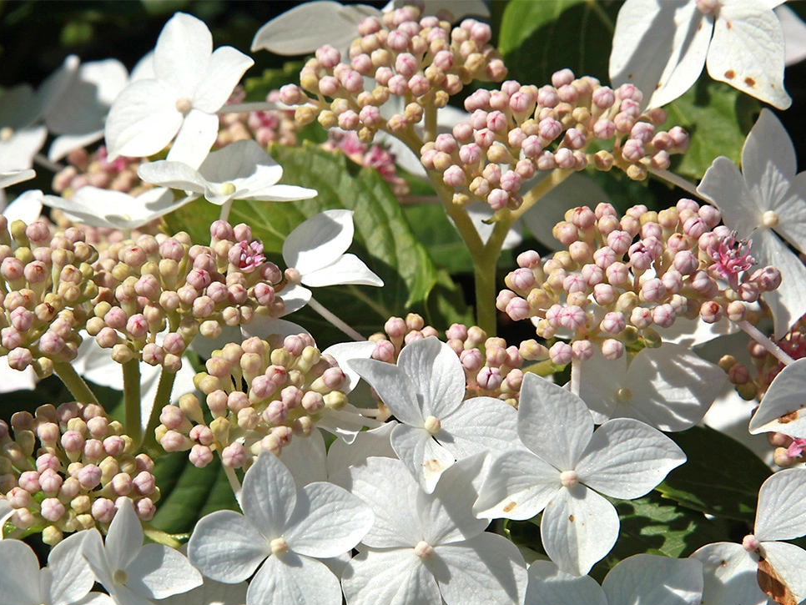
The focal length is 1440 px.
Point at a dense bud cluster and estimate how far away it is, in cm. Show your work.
Pixel: (628, 279)
Edge pixels: (499, 305), (777, 270)
Size in pixels = sqrt((777 - 499)^2 + (305 - 270)^2) = 280 px
Real size ≈ 4.8 cm
Distance = focal length * real size / size in pixels = 1440 * 4.8 / 280 = 24.7 cm
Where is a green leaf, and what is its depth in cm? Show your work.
Pixel: (368, 241)
Edge pixels: (198, 200), (430, 290)
Size in pixels = sqrt((430 - 198)^2 + (290 - 200)^2) = 249 px
Real size ≈ 5.2 cm
Distance = focal length * real size / size in pixels = 1440 * 5.2 / 249 = 30.1 cm
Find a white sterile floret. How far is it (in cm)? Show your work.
Pixel: (573, 472)
Edge pixels: (475, 506), (674, 443)
Size in pixels = sqrt((674 - 475)^2 + (506 - 443)^2) = 209 px
Real size ≈ 3.4 cm
Distance = focal length * real size / size in pixels = 1440 * 3.4 / 209 = 23.4 cm
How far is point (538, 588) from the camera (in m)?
0.238
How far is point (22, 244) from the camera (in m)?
0.258
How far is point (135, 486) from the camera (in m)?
0.243
